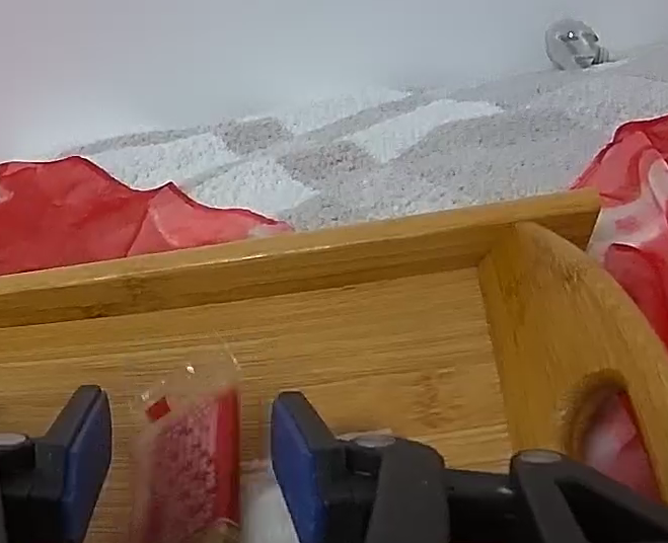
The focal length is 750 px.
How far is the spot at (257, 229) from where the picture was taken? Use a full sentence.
The distance from the camera to the spot at (257, 229) is 12.4 in.
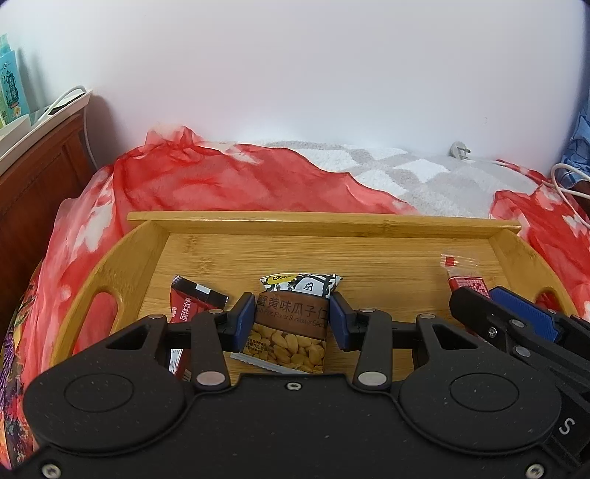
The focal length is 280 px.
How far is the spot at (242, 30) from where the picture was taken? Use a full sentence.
The distance from the camera to the spot at (242, 30) is 12.1 in.
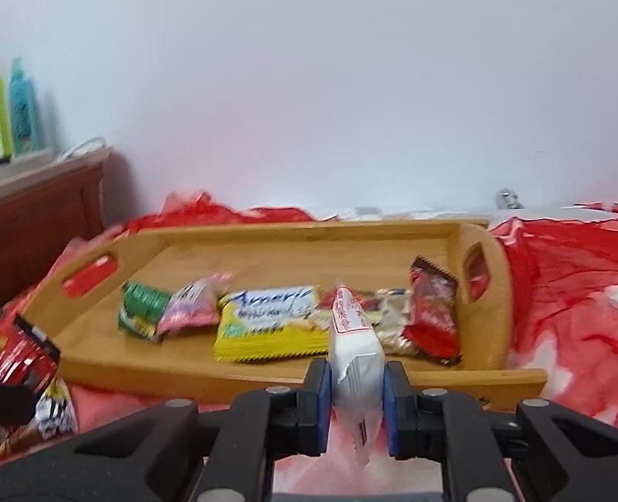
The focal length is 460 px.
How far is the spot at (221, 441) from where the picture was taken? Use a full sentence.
The distance from the camera to the spot at (221, 441) is 2.9 in.
